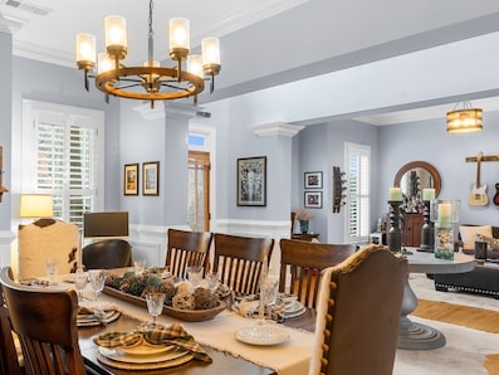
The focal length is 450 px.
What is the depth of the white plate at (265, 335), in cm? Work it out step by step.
Edges: (234, 335), (288, 335)
True size: about 19.2 cm
Size in the image = 288 - 234 = 54 px
Depth = focal length * true size / size in the image = 450 * 19.2 / 54 = 160.0 cm
